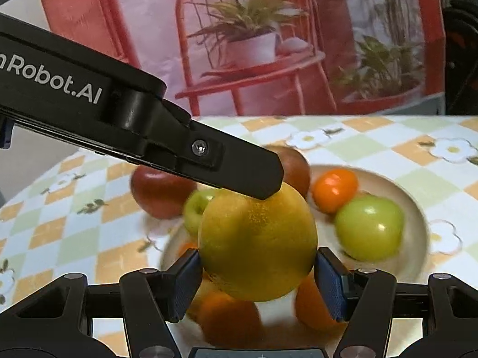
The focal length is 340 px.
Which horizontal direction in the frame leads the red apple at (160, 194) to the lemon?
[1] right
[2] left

1

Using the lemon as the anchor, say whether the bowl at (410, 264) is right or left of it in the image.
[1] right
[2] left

1

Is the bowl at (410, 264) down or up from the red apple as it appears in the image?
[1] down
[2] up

1

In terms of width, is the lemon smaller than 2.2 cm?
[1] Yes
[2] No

2

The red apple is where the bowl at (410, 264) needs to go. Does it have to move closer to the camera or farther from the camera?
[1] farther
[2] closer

1

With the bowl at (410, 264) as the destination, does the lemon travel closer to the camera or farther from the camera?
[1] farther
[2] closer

1

